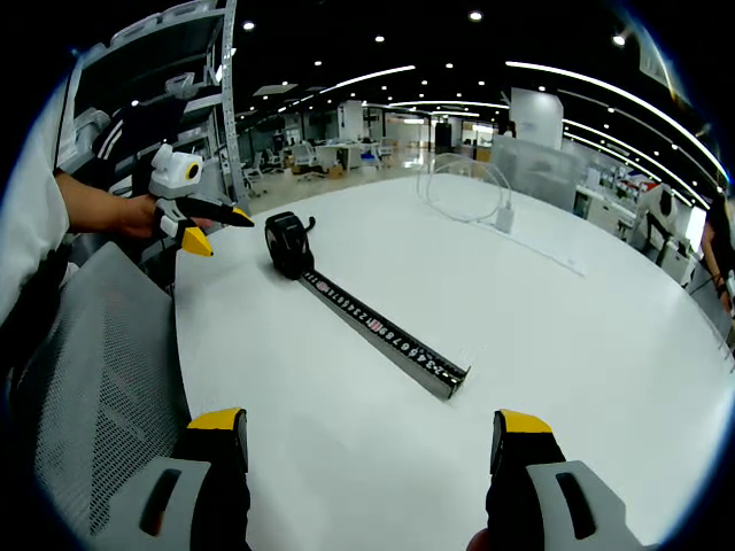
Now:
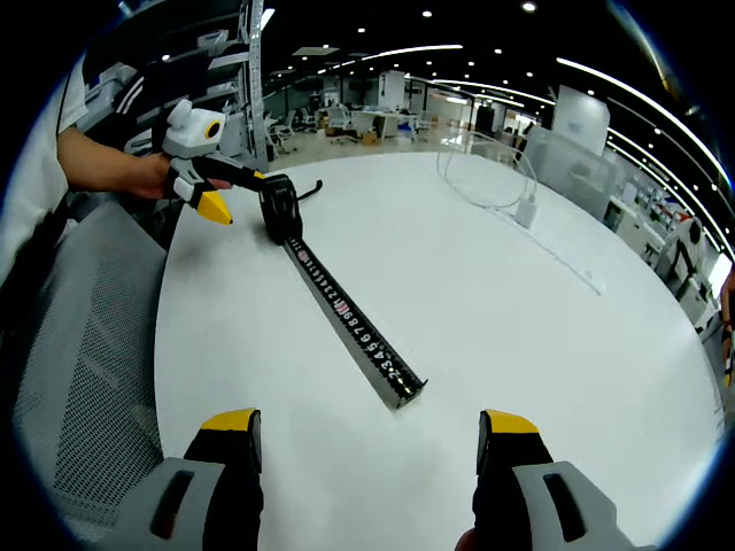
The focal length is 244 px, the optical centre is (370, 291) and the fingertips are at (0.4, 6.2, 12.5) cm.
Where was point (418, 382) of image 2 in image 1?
[462, 372]
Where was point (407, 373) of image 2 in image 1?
[449, 366]
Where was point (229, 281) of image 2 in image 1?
[248, 315]
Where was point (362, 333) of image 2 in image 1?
[401, 343]
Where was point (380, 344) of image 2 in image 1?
[420, 349]
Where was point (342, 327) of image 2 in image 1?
[382, 342]
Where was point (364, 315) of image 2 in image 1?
[398, 327]
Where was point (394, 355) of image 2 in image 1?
[434, 355]
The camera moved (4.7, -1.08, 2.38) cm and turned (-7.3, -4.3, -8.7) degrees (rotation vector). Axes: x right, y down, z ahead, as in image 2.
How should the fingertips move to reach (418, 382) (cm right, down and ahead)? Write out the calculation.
Same point in image 1: (462, 372)
Lens distortion: too large to triangulate
Depth ≈ 16.9 cm
Right of the camera ≈ 3.5 cm
Down from the camera ≈ 6.8 cm
Offset = (right, down, depth) − fingertips = (3.5, 6.8, 16.9) − (0.4, 6.2, 12.5) = (3.1, 0.6, 4.4) cm
If I closed now, would that point be between the fingertips? no
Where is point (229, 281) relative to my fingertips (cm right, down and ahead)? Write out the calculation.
Same point in image 1: (248, 315)
Lens distortion: too large to triangulate
Depth ≈ 25.8 cm
Right of the camera ≈ -17.1 cm
Down from the camera ≈ -1.2 cm
Offset = (right, down, depth) − fingertips = (-17.1, -1.2, 25.8) − (0.4, 6.2, 12.5) = (-17.5, -7.4, 13.3) cm
If I closed now, would that point be between the fingertips? no
